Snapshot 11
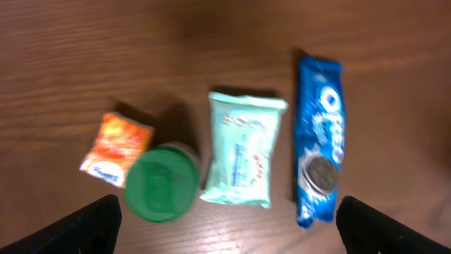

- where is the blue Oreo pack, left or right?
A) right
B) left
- A
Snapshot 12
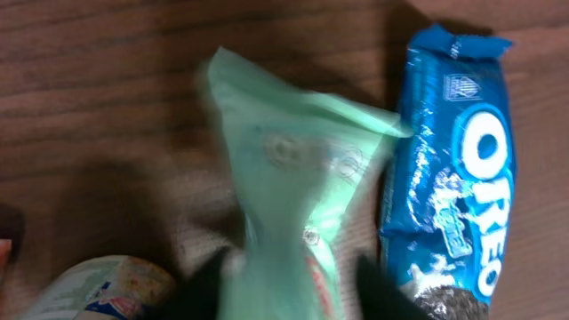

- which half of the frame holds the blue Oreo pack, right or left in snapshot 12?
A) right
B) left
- A
